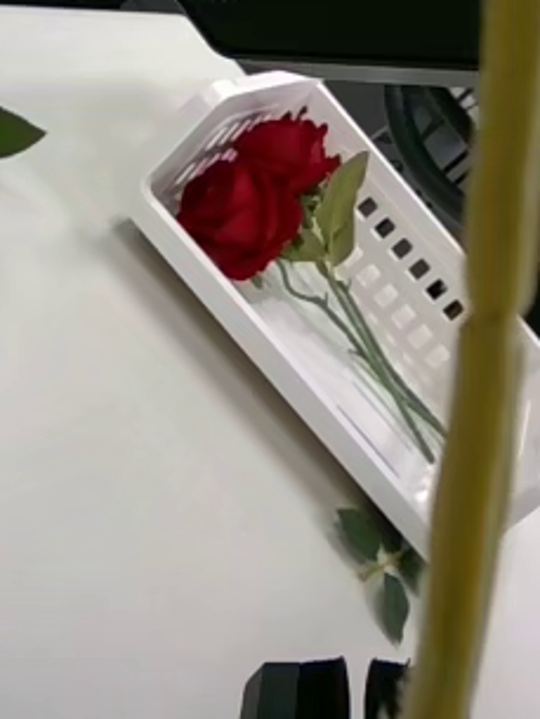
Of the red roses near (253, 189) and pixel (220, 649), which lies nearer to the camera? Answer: Pixel (220, 649)
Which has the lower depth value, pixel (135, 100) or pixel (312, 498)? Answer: Pixel (312, 498)
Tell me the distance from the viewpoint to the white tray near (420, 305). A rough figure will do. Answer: Roughly 86 cm
